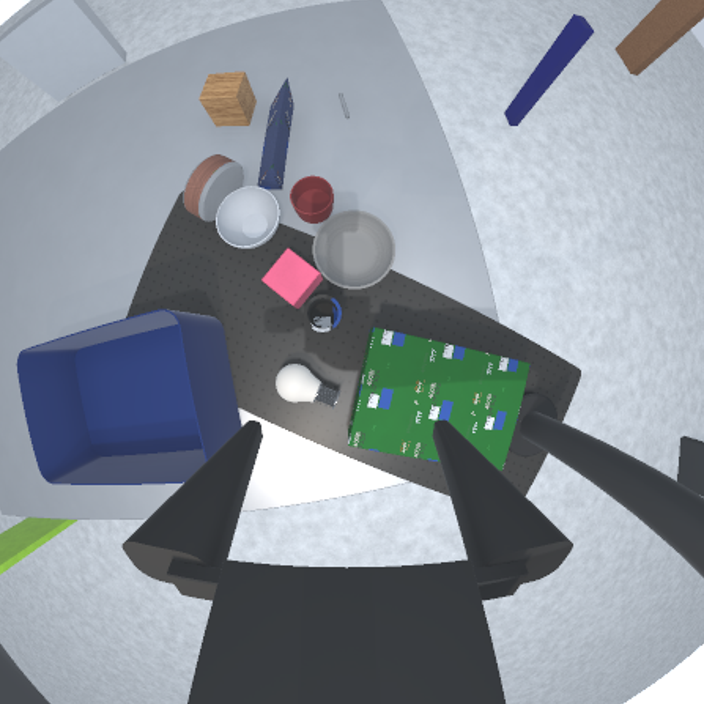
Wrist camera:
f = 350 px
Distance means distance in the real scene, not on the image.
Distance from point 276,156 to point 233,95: 116 mm
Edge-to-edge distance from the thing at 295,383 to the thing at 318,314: 45 mm
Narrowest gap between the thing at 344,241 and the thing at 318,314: 16 mm
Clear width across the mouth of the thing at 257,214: 78 mm
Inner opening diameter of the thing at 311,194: 49 mm
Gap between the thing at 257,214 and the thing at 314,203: 16 mm
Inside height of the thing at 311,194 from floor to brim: 34 mm
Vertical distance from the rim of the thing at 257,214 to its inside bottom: 38 mm
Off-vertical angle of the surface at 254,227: 89°
